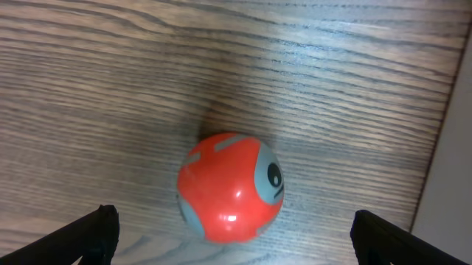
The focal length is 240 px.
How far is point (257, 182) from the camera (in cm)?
10.8
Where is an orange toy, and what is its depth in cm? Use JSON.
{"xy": [230, 183], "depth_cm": 10.7}
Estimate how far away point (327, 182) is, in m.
0.162
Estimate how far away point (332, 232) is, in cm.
17.2
